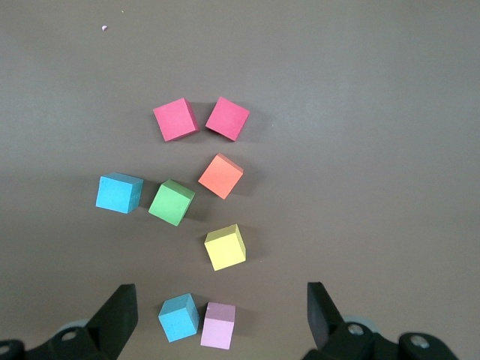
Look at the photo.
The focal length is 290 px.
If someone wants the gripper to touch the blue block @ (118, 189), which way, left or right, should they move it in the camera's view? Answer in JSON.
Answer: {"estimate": "left"}
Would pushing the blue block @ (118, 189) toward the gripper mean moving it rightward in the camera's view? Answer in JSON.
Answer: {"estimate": "yes"}
